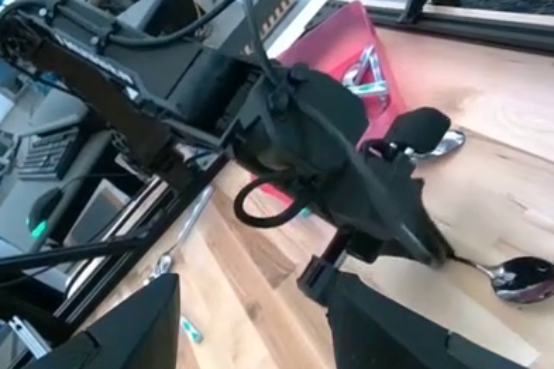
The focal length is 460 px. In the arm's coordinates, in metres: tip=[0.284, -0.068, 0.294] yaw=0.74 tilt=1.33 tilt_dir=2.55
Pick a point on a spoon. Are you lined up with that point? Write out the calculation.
Spoon: at (526, 278)
Spot straight below the gripper: below the picture
Error right in the picture ≈ 0.048 m
Error up in the picture ≈ 0.152 m
Picture right, in the arm's axes = (cos(yaw), sin(yaw)) = (cos(0.74), sin(0.74)) = (0.738, 0.674)
Picture up, in the arm's axes = (-sin(yaw), cos(yaw)) = (-0.674, 0.738)
Move = error right × picture right + error up × picture up = 0.048 × (0.738, 0.674) + 0.152 × (-0.674, 0.738) = (-0.067, 0.145) m
Target = tip + move = (0.284, -0.068) + (-0.067, 0.145) = (0.217, 0.077) m
Distance to move = √((-0.067)² + 0.145²) = 0.160 m
Lined up (within 0.02 m)? 0.160 ≥ 0.02, so no
